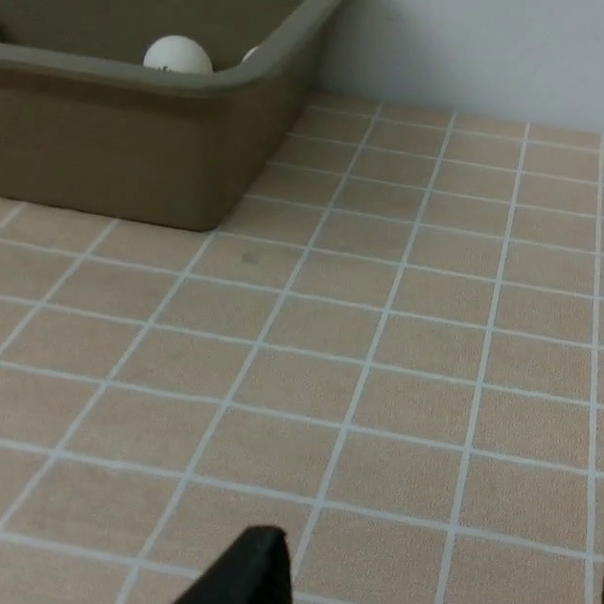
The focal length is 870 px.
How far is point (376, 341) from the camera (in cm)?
37.8
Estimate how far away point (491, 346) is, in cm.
38.3
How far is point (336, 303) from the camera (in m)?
0.397
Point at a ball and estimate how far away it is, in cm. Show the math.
Position in the image: (174, 54)
Edge pixels: (148, 50), (208, 57)
Span in pixels = sqrt((208 - 148)^2 + (57 - 50)^2) = 60 px
Actual span: about 3.4 cm
Distance = focal length * actual span / span in pixels = 870 * 3.4 / 60 = 49.3 cm
